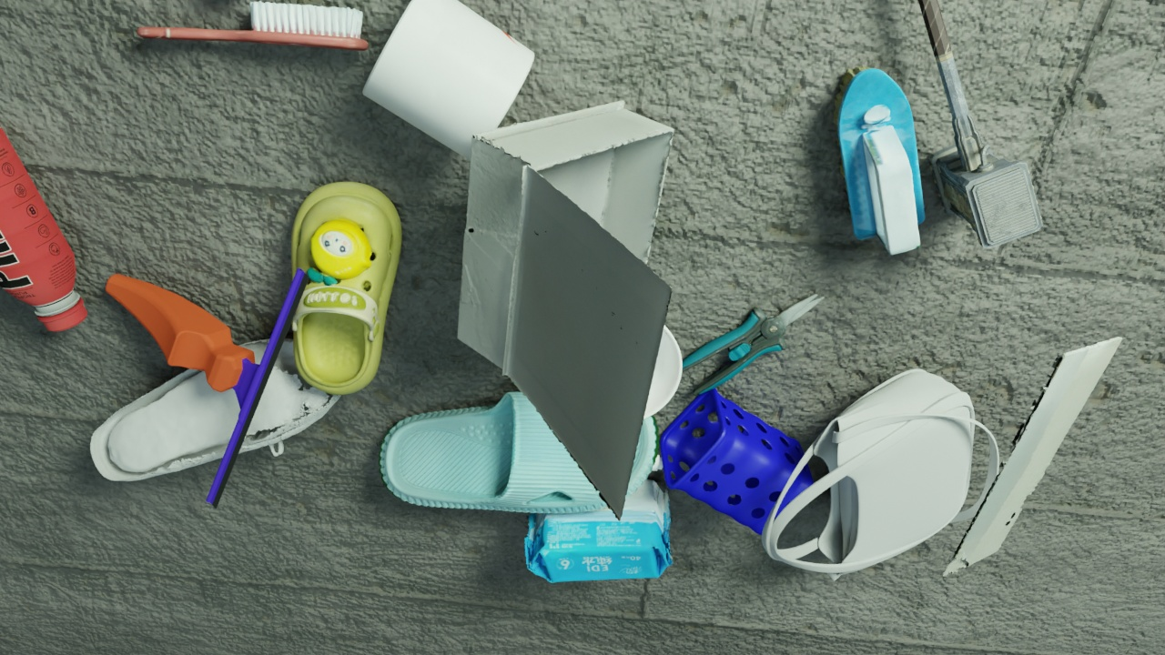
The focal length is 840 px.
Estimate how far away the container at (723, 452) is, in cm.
79.8
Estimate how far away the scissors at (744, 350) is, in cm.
76.5
